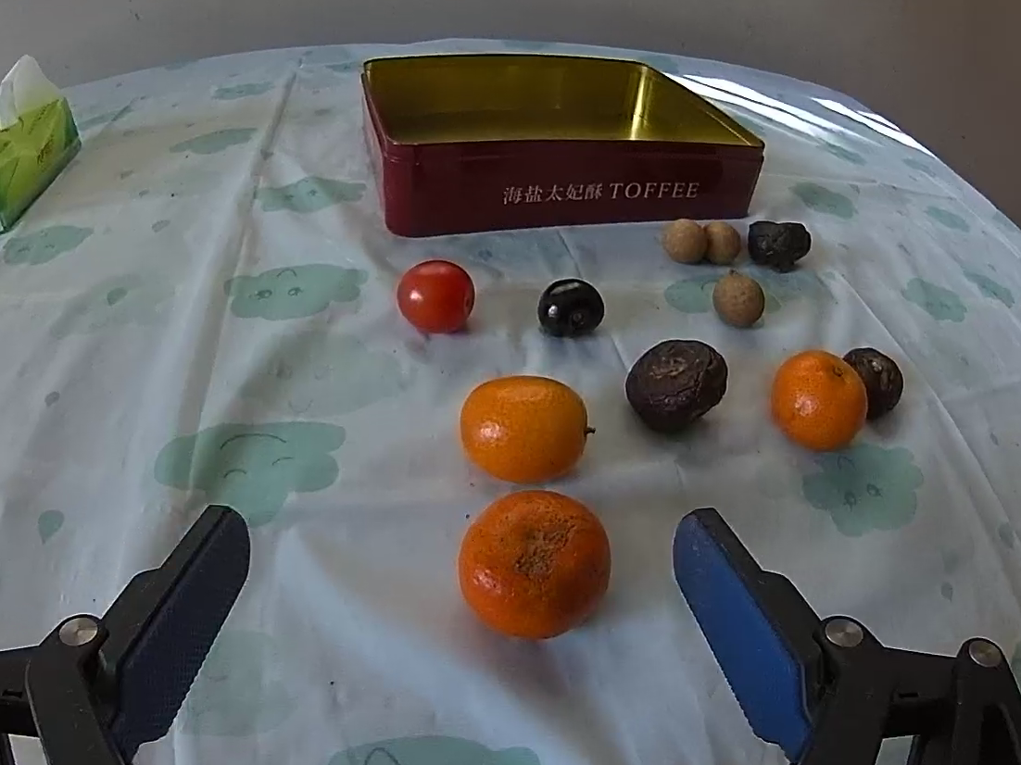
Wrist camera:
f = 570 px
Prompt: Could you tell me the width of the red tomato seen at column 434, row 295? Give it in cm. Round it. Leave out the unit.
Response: 3

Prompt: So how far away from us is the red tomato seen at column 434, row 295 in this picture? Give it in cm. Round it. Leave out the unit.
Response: 22

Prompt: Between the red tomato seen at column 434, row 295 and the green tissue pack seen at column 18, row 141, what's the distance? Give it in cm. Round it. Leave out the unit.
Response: 35

